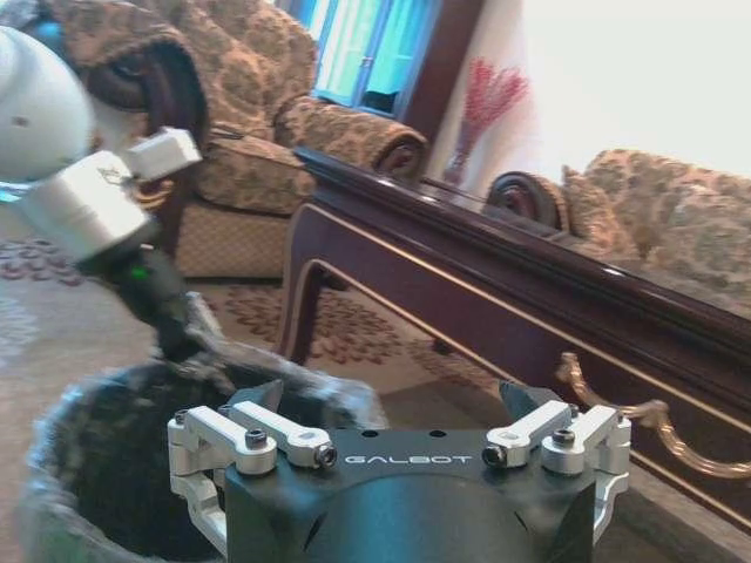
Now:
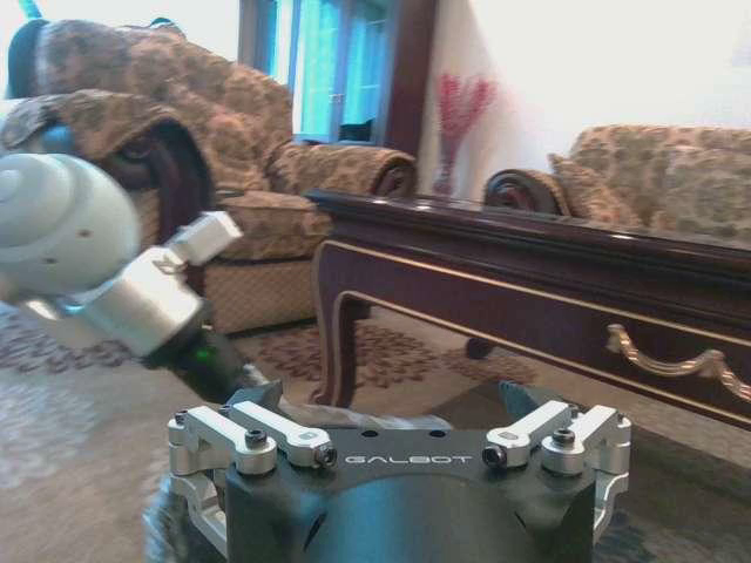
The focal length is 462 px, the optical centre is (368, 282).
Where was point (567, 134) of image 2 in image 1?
[588, 149]
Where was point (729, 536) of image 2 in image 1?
out of view
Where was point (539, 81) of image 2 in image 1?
[573, 89]
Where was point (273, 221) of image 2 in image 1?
[265, 172]
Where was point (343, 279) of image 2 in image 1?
[316, 247]
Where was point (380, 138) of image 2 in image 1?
[401, 113]
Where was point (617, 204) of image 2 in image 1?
[619, 230]
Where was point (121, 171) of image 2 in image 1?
[111, 85]
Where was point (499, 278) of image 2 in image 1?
[467, 280]
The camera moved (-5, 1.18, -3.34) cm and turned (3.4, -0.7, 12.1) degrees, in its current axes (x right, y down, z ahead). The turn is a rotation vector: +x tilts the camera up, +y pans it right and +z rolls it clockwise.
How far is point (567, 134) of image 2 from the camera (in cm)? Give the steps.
In image 1: (588, 149)
Lens distortion: small
Corrected for the turn = (588, 149) rotated by (-3.4, 0.7, -12.1) degrees = (561, 134)
Disparity in x = 561 - 567 = -6 px, too small to triangulate
Depth by eye ~ 264.1 cm
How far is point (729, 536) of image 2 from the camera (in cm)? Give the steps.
In image 1: out of view, so can't triangulate
Depth by eye ~ 81.8 cm
